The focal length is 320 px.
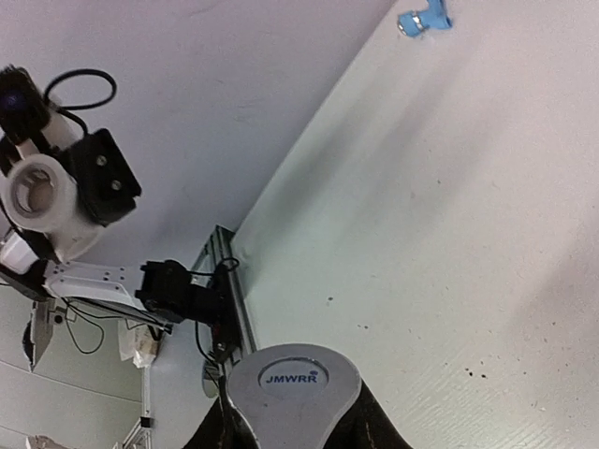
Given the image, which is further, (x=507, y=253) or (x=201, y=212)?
(x=201, y=212)

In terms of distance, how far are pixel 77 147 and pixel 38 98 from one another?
0.050 m

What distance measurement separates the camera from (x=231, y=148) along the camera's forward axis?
23.50 inches

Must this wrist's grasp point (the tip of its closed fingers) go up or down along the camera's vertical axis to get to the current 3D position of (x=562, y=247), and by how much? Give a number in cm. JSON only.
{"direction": "up", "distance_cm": 3.5}

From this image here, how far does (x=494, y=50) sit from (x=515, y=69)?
48 millimetres

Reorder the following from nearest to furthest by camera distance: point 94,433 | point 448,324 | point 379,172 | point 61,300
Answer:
point 448,324 → point 379,172 → point 61,300 → point 94,433

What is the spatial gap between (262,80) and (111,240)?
1.494 feet

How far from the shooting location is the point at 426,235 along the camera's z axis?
0.959 ft

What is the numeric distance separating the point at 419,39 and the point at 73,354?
5.718 ft

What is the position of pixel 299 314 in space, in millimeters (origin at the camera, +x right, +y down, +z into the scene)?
(8, 115, 403)

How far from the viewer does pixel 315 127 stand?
558 mm

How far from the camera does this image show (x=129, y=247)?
25.39 inches

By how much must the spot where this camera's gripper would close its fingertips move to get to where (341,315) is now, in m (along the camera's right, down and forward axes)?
(0.051, 0.048, 0.248)

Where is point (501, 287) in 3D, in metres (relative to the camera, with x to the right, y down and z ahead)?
(0.161, 0.048, 0.211)

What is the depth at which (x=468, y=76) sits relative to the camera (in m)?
0.308

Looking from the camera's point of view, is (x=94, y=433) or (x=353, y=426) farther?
(x=94, y=433)

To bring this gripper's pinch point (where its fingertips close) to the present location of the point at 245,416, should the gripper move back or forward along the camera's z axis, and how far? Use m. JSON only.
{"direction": "back", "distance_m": 0.027}

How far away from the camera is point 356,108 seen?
476mm

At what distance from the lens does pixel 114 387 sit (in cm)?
141.9

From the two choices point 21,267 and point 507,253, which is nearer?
point 507,253

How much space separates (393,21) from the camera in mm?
480

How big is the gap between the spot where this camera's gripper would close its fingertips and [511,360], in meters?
0.184

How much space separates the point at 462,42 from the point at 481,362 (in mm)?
369

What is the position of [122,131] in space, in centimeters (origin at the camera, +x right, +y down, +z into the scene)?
(-31.2, -17.1, 51.8)

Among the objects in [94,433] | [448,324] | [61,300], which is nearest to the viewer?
[448,324]

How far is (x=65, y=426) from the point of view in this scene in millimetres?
1522

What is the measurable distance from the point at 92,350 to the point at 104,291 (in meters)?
1.147
